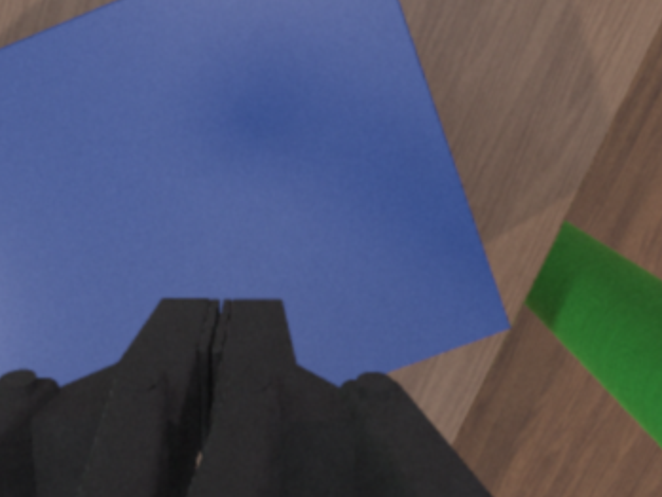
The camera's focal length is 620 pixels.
the surface at column 522, row 109 depth estimate:
29 cm
greater camera distance (the box at column 181, row 173, the surface at column 511, row 283):
the surface at column 511, row 283
the surface at column 323, row 294 distance from viewpoint:
23 cm
measured distance the surface at column 131, row 54 to the box at column 181, row 173:
4 cm
the surface at column 365, row 276 depth:
23 cm
measured depth of the surface at column 609, row 403:
114 cm
the surface at column 571, row 460 z distance from camera:
117 cm
